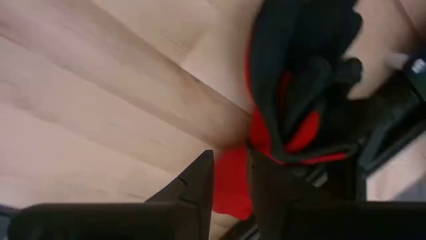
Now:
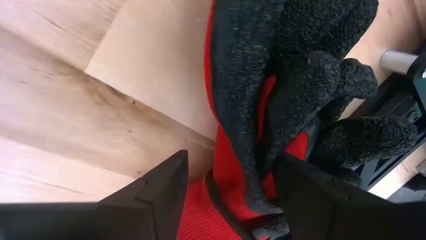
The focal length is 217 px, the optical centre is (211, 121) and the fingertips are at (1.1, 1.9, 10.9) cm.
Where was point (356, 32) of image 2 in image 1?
[348, 39]
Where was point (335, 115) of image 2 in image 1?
[339, 96]
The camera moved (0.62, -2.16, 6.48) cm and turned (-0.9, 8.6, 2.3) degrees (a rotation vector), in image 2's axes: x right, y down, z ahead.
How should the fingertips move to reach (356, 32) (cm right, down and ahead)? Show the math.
Match in image 1: (348, 39)
Lens distortion: small
Corrected for the turn = (348, 39) rotated by (0.9, -8.6, -2.3) degrees = (304, 37)
Parallax in x = 304 − 356 = -52 px
Pixels from centre = 304 − 211 = 93 px
Depth = (focal length × move right − pixels from centre × move ahead) / parallax = (217 × 0.62 − 93 × 6.48) / (-52) = (134.54 − 602.64) / (-52) = -468.1 / (-52) = 9.0 cm
Right of the camera = (x − centre x) × depth / focal length = (356 − 211) × 9.0 / 217 = 6.0 cm
Down from the camera = (y − centre y) × depth / focal length = (32 − 121) × 9.0 / 217 = -3.7 cm
Offset = (right, down, depth) − fingertips = (6.0, -3.7, 9.0) − (1.1, 1.9, 10.9) = (4.9, -5.6, -1.9) cm
Is that point where the fingertips would close? no
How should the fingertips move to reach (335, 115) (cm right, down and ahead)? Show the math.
Match in image 1: (339, 96)
Lens distortion: small
Corrected for the turn = (339, 96) rotated by (0.9, -8.6, -2.3) degrees = (298, 90)
Parallax in x = 298 − 335 = -37 px
Pixels from centre = 298 − 211 = 87 px
Depth = (focal length × move right − pixels from centre × move ahead) / parallax = (217 × 0.62 − 87 × 6.48) / (-37) = (134.54 − 563.76) / (-37) = -429.22 / (-37) = 11.6 cm
Right of the camera = (x − centre x) × depth / focal length = (335 − 211) × 11.6 / 217 = 6.6 cm
Down from the camera = (y − centre y) × depth / focal length = (115 − 121) × 11.6 / 217 = -0.3 cm
Offset = (right, down, depth) − fingertips = (6.6, -0.3, 11.6) − (1.1, 1.9, 10.9) = (5.5, -2.2, 0.7) cm
Is that point where the fingertips would close? no
